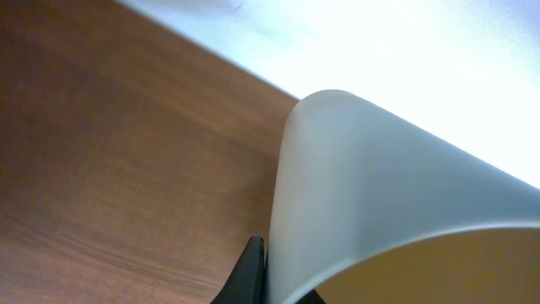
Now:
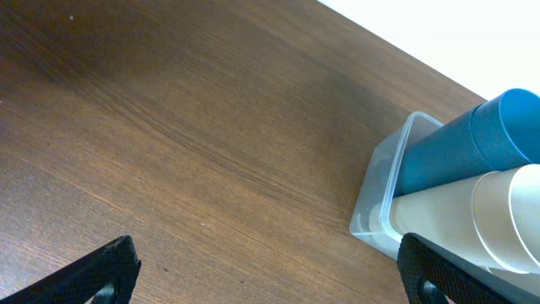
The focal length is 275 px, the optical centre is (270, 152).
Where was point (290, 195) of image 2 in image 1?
[215, 290]
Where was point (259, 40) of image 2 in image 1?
[183, 131]
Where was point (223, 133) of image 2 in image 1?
[150, 244]
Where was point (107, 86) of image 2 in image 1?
[26, 217]
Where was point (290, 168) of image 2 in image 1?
[215, 264]
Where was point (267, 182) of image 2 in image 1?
[194, 283]
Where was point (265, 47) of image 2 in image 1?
[189, 139]
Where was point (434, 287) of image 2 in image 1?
on the gripper
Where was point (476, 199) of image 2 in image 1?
out of view
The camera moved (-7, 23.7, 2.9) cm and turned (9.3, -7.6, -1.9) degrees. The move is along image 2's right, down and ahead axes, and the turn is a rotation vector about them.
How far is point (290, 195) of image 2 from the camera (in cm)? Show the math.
In image 1: (215, 290)
Lens distortion: small
With the camera's turn undone = (215, 290) rotated by (-9.3, 7.6, 1.9) degrees = (243, 346)
Shift in y = 346 - 195 = 151 px
Pixels from centre = 346 - 152 = 194 px
Depth = (focal length * move down - pixels from centre * move ahead) / shift = (275 * 23.7 - 194 * 2.9) / 151 = (6517.5 - 562.6) / 151 = 5954.9 / 151 = 39.4 cm
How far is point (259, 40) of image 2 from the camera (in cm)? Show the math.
In image 1: (183, 131)
Lens distortion: small
With the camera's turn undone = (183, 131) rotated by (-9.3, 7.6, 1.9) degrees = (222, 174)
Shift in y = 174 - 40 = 134 px
Pixels from centre = 174 - 152 = 22 px
Depth = (focal length * move down - pixels from centre * move ahead) / shift = (275 * 23.7 - 22 * 2.9) / 134 = (6517.5 - 63.8) / 134 = 6453.7 / 134 = 48.2 cm
